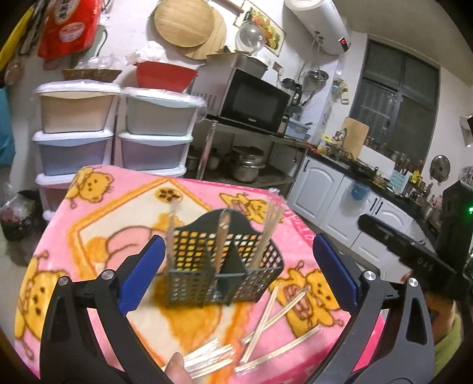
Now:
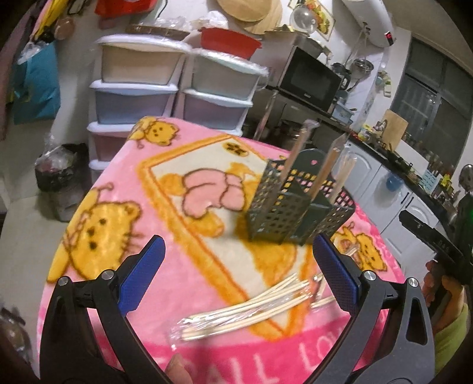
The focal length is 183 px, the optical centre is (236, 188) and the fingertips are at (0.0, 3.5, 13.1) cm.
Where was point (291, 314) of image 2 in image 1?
[212, 378]
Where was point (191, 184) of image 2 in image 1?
[114, 248]
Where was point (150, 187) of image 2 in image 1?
[77, 254]
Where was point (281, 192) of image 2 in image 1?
[174, 271]
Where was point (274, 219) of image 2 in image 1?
[183, 290]
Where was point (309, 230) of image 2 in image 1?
[230, 293]
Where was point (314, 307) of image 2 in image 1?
[239, 370]
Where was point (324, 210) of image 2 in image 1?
[240, 276]
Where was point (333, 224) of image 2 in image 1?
[260, 284]
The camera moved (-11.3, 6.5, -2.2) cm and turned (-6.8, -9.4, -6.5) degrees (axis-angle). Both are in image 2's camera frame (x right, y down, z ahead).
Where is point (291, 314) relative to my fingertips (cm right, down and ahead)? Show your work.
Same point in image 1: (212, 378)
Lens distortion: too large to triangulate
Depth by eye: about 20.3 cm
Right of the camera: about 7.8 cm
Down from the camera: about 17.8 cm
From the fingertips = (right, down, depth) - fingertips = (7.8, 17.8, 20.3) - (0.0, 3.5, 13.1) = (7.8, 14.3, 7.2) cm
Between the fingers? no
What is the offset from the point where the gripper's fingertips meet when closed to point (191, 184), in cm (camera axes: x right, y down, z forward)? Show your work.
Same point in image 1: (114, 248)
Lens distortion: too large to triangulate
Depth by eye: about 36.6 cm
Right of the camera = (x - centre x) * depth / focal length = (191 - 236) * 36.6 / 183 = -9.0 cm
Down from the camera = (y - centre y) * depth / focal length = (184 - 188) * 36.6 / 183 = -0.8 cm
From the fingertips = (right, down, depth) - fingertips = (-9.0, -0.8, 36.6) - (0.0, 3.5, 13.1) = (-9.0, -4.3, 23.5) cm
Between the fingers? no
